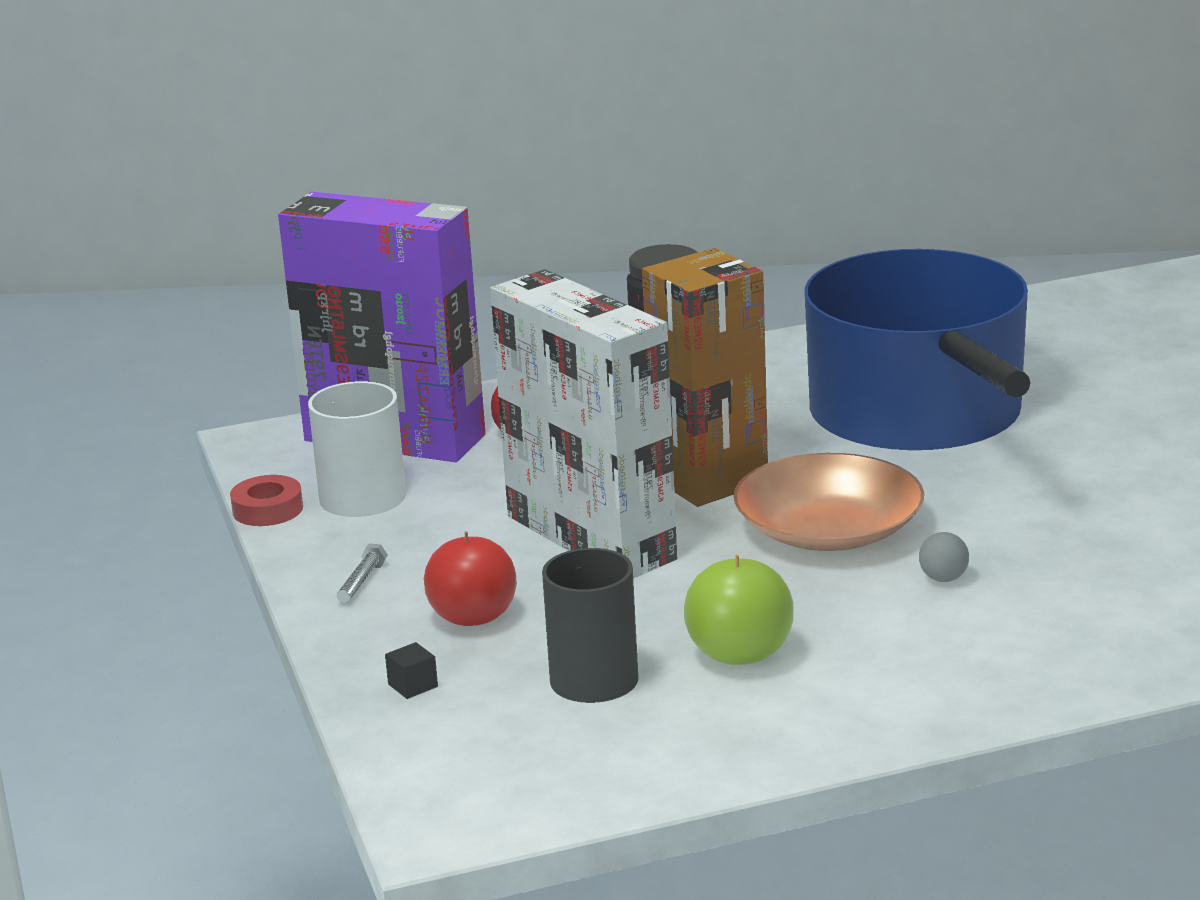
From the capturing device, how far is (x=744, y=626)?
5.862ft

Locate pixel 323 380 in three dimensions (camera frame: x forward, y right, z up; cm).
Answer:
(219.1, -25.0, 6.3)

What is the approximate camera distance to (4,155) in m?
4.523

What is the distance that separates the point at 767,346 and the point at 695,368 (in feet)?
1.210

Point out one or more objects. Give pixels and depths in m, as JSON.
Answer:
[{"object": "mug", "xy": [357, 448], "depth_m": 2.057}, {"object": "pot", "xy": [916, 367], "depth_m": 2.109}]

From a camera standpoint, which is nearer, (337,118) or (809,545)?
(809,545)

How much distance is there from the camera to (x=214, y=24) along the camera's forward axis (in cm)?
440.1

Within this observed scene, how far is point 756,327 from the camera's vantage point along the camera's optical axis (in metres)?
2.034

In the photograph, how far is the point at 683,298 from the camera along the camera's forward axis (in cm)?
199.2

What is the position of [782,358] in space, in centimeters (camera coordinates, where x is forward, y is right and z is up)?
(234.3, 17.7, 8.9)

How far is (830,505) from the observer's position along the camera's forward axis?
2.050 meters

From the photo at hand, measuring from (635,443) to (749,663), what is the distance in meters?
0.210

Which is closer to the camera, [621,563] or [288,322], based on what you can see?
[621,563]

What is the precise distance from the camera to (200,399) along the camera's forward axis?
4151mm

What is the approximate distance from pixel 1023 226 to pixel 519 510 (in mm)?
2660

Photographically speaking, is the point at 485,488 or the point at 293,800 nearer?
the point at 485,488

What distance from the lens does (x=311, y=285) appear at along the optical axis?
2.151m

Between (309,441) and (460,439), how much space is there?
15.3 centimetres
